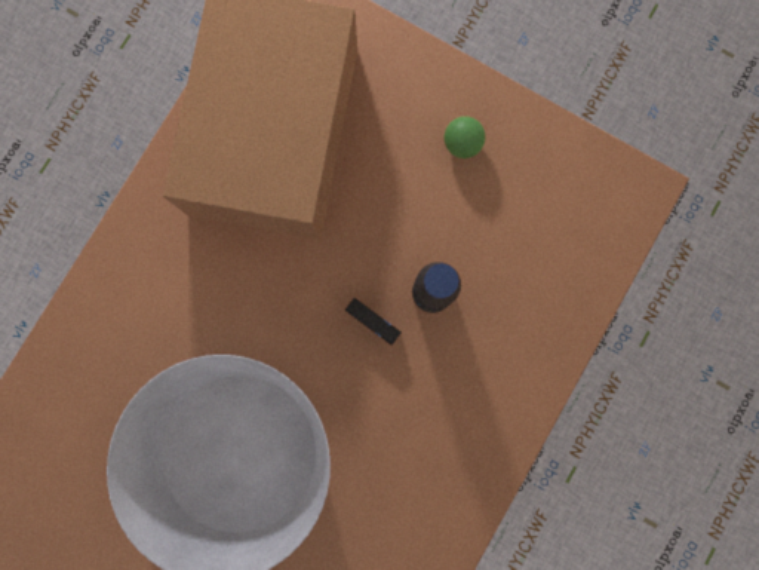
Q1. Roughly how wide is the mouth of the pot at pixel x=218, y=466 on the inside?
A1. 19.5 cm

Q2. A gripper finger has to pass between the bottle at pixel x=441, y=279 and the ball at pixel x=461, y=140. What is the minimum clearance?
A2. 11.9 cm

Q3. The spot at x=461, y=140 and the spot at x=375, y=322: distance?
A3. 20.3 cm

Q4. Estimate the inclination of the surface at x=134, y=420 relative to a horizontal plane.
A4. 78 degrees

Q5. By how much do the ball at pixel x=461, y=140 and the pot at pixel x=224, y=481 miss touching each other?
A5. 28.5 cm

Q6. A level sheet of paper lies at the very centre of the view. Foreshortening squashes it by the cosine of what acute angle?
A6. 6 degrees

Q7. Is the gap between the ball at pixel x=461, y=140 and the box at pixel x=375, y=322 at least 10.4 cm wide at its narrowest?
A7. Yes

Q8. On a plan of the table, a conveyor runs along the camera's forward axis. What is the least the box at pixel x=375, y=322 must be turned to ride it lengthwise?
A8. 54 degrees

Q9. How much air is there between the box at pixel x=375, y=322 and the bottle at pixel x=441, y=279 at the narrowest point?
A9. 3.2 cm

